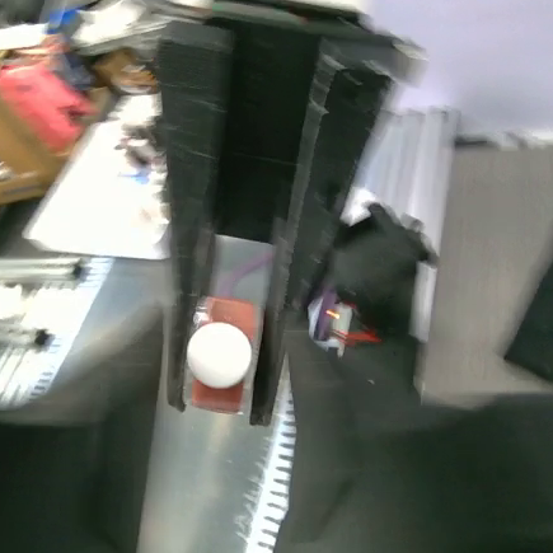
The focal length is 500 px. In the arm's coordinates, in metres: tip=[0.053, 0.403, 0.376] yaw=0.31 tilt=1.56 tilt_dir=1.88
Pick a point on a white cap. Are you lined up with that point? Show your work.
White cap: at (220, 350)
Where the gripper would land if it went straight down: (225, 318)
Error right in the image: about 0.007 m
Error up in the image: about -0.023 m
Image right, in the arm's axes = (cos(yaw), sin(yaw)) = (cos(0.31), sin(0.31)) = (0.952, 0.305)
Image up, in the arm's axes = (-sin(yaw), cos(yaw)) = (-0.305, 0.952)
Move = error right * image right + error up * image up = 0.007 * (0.952, 0.305) + (-0.023) * (-0.305, 0.952) = (0.014, -0.020) m
Target = tip + move = (0.053, 0.403) + (0.014, -0.020) = (0.067, 0.383) m
Distance to move = sqrt(0.014^2 + (-0.020)^2) = 0.024 m
Lined up (within 0.02 m)? 0.024 >= 0.02, so no
